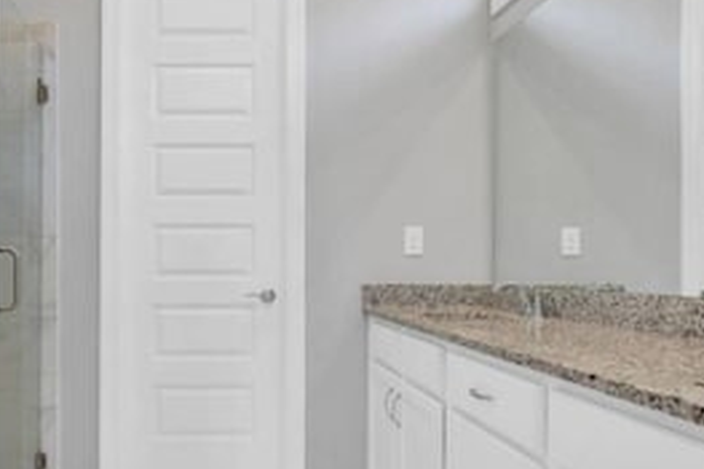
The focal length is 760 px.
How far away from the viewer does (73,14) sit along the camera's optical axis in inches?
120

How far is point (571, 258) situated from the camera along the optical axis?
106 inches

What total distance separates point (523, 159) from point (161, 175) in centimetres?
146

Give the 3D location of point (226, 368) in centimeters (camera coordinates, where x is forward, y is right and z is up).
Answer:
(318, -55, -58)

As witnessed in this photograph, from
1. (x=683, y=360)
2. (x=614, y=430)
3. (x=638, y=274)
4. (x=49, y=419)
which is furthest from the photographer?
(x=49, y=419)

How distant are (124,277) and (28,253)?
50 cm

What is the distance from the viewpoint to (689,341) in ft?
6.54

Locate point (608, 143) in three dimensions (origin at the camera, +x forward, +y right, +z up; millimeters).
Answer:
(2480, 757, 269)

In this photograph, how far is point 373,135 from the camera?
129 inches

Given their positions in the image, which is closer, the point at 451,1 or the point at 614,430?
the point at 614,430

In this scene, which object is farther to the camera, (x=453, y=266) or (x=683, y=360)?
(x=453, y=266)

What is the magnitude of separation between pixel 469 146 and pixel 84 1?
1728 mm

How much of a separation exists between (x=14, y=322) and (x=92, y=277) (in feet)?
1.88

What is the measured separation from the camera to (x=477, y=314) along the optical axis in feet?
9.74

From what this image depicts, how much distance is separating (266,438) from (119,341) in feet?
2.50

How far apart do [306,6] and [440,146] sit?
81 cm

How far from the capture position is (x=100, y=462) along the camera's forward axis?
2933 millimetres

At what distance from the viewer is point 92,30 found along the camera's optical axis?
3.05 meters

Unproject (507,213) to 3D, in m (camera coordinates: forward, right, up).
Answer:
(3.23, 0.60, 0.08)

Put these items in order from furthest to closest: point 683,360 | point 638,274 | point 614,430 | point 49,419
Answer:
point 49,419
point 638,274
point 683,360
point 614,430

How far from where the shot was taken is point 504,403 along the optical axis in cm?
171

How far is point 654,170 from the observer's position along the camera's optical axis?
2191mm
